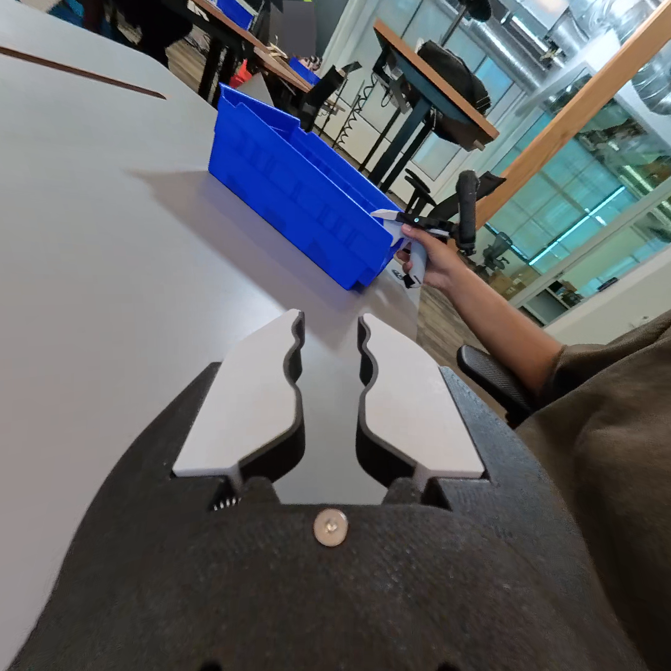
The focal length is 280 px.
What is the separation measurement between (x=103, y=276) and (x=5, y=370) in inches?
3.44

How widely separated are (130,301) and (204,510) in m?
0.197

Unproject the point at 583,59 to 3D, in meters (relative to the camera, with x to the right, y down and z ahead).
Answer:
(2.572, -2.870, 2.925)

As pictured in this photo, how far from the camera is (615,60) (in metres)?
1.868

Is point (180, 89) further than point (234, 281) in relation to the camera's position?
Yes

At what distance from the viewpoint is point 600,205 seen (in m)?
4.540

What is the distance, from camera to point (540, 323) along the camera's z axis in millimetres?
4505

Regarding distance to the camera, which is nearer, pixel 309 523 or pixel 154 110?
pixel 309 523

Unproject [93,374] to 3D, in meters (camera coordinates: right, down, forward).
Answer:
(-0.136, 0.022, 0.158)

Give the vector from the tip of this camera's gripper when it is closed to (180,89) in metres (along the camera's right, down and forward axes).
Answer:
(-0.311, -0.486, 0.423)

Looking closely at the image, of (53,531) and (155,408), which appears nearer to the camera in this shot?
(53,531)

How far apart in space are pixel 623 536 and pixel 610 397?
0.372ft

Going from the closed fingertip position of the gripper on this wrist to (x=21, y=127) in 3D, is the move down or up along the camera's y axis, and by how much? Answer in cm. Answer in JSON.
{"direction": "up", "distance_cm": 17.4}

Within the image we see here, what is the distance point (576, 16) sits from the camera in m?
3.034

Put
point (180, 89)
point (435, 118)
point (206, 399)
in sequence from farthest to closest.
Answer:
point (435, 118) → point (180, 89) → point (206, 399)

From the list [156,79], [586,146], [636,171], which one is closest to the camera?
[156,79]

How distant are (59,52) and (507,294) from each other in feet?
17.901

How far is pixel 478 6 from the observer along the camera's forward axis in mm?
2225

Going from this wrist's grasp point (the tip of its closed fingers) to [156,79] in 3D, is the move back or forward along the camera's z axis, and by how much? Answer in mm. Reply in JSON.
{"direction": "forward", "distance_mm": 379}

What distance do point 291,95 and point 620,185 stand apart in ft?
16.559

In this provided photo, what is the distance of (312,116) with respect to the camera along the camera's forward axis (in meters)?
3.103

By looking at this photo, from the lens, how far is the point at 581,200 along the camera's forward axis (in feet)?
15.326

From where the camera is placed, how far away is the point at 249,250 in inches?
13.15

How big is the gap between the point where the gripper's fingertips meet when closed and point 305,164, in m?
0.282

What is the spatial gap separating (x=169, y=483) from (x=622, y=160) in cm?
623.8

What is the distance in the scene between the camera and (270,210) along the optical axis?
39.5 cm

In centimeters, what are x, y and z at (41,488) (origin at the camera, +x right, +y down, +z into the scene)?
(-12.5, 6.5, 12.0)
